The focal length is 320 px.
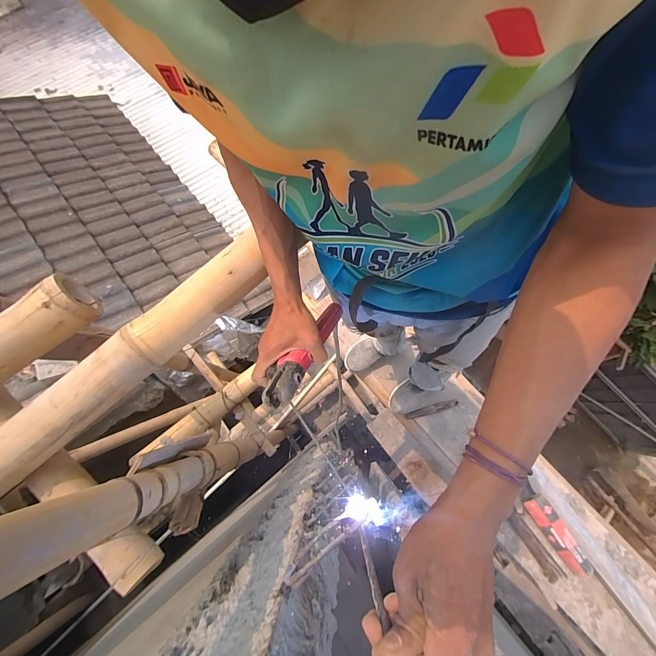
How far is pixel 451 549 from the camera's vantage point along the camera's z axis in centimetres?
22.4

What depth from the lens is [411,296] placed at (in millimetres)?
412

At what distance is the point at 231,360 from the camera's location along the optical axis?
2.701 m

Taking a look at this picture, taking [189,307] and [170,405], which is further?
[170,405]

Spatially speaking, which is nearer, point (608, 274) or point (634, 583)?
point (608, 274)

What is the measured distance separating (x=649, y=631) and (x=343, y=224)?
5.812ft

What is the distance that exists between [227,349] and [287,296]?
2.349 m

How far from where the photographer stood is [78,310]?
1.527 ft

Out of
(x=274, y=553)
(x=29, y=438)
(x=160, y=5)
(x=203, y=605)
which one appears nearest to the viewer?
(x=160, y=5)

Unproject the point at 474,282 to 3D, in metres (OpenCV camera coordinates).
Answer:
(0.154, -0.047, 0.336)

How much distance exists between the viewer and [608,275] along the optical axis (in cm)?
21.7

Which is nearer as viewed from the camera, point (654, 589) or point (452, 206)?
point (452, 206)

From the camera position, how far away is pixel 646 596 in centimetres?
117.1

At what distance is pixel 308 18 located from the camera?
0.145m

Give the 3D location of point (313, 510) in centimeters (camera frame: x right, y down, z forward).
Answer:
(-3.2, 41.3, 72.7)

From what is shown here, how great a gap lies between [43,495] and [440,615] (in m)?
0.541

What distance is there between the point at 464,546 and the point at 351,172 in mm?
270

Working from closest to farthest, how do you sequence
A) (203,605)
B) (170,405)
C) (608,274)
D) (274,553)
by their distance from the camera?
(608,274), (203,605), (274,553), (170,405)

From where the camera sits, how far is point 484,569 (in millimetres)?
222

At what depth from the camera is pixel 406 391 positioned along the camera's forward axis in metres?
1.241

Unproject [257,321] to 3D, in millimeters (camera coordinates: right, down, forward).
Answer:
(-625, -56, 2832)

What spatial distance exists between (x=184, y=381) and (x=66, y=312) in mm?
2370

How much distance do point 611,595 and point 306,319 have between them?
1593mm
